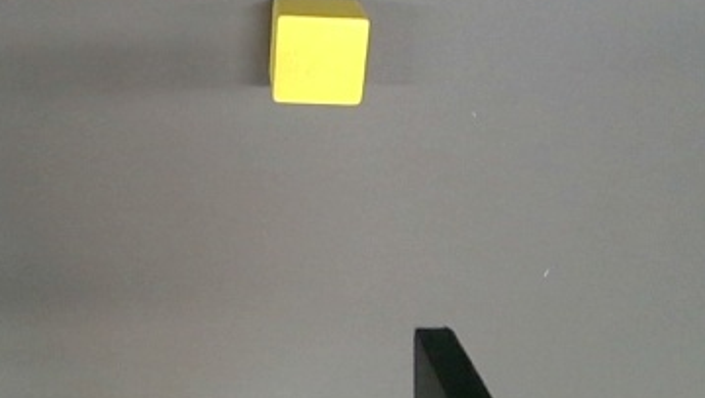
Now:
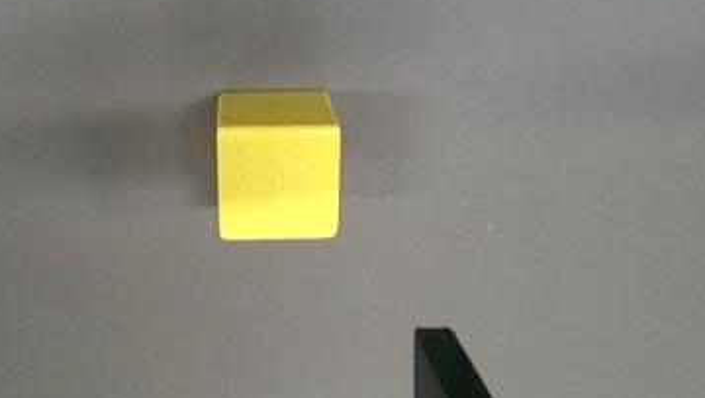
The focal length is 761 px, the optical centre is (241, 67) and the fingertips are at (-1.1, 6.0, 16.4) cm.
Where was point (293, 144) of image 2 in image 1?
[333, 31]
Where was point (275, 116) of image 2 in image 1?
[319, 11]
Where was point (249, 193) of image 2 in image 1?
[298, 67]
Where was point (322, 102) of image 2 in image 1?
[354, 6]
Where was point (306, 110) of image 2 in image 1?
[343, 9]
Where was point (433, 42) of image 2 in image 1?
out of view
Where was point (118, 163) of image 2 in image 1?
[191, 47]
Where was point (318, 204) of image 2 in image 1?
[348, 78]
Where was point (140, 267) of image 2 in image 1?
[202, 129]
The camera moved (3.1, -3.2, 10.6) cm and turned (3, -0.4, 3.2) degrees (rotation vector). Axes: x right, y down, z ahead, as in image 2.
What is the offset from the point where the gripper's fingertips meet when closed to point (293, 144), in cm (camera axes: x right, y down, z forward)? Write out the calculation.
Same point in image 1: (333, 31)
Lens distortion: small
With the camera's turn undone = (333, 31) rotated by (-3, 0.4, -3.2) degrees = (337, 66)
Disparity in y = 66 - 144 = -78 px
Pixels from centre = 66 - 67 = -1 px
Depth = (focal length × move down - pixels from centre × move ahead) / disparity = (761 × (-3.2) - (-1) × 10.6) / (-78) = (-2435.2 - (-10.6)) / (-78) = -2424.6 / (-78) = 31.1 cm
Right of the camera = (x - centre x) × depth / focal length = (293 - 241) × 31.1 / 761 = 2.1 cm
Down from the camera = (y - centre y) × depth / focal length = (144 - 67) × 31.1 / 761 = 3.1 cm
From the fingertips = (right, down, depth) - fingertips = (2.1, 3.1, 31.1) - (-1.1, 6.0, 16.4) = (3.2, -2.9, 14.7) cm
Between the fingers? no
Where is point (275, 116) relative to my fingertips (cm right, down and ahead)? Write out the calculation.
Same point in image 1: (319, 11)
Lens distortion: small
With the camera's turn undone = (319, 11) rotated by (-3, 0.4, -3.2) degrees = (322, 46)
Disparity in y = 46 - 116 = -70 px
Pixels from centre = 46 - 67 = -21 px
Depth = (focal length × move down - pixels from centre × move ahead) / disparity = (761 × (-3.2) - (-21) × 10.6) / (-70) = (-2435.2 - (-222.6)) / (-70) = -2212.6 / (-70) = 31.6 cm
Right of the camera = (x - centre x) × depth / focal length = (275 - 241) × 31.6 / 761 = 1.4 cm
Down from the camera = (y - centre y) × depth / focal length = (116 - 67) × 31.6 / 761 = 2.0 cm
From the fingertips = (right, down, depth) - fingertips = (1.4, 2.0, 31.6) - (-1.1, 6.0, 16.4) = (2.5, -4.0, 15.2) cm
Between the fingers? no
